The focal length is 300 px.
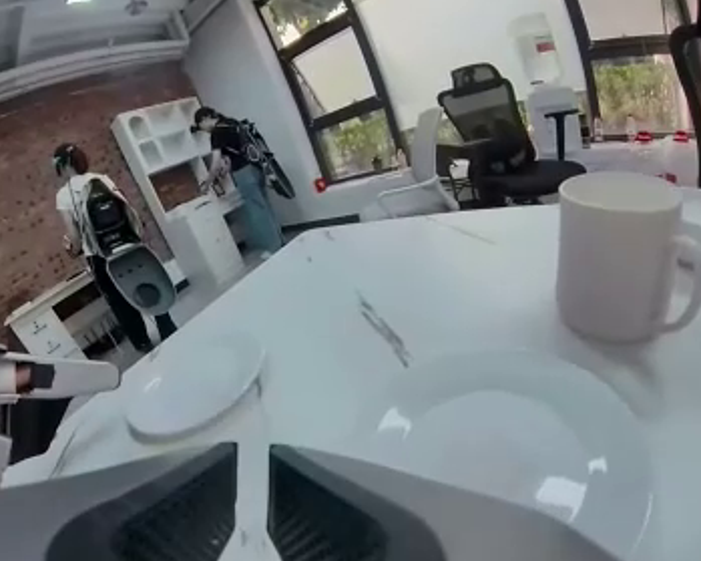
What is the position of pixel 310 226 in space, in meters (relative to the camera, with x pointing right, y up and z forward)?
(-0.440, 0.621, 3.425)

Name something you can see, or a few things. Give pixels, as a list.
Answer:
- white mug (621, 260)

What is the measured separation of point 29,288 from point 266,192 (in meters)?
2.33

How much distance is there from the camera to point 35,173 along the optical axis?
1.62m

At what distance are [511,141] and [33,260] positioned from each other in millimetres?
3689

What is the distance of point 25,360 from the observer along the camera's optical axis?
0.431 ft

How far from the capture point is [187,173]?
9.507 feet

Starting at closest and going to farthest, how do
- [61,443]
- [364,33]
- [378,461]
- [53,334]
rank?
[378,461]
[61,443]
[53,334]
[364,33]

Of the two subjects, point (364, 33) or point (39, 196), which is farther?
point (364, 33)

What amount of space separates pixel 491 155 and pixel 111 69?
135.13 inches

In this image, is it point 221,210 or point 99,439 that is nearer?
point 99,439

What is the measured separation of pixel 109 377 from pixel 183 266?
3010mm

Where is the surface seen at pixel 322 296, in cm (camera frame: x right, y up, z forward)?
(-3.2, -1.9, 35.9)

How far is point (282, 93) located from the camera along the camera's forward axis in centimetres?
279.1

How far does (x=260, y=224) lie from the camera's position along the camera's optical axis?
2.73m

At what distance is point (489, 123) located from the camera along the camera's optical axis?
1.81 metres

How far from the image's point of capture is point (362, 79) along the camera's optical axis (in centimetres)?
268.3

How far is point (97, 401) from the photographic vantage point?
254 mm
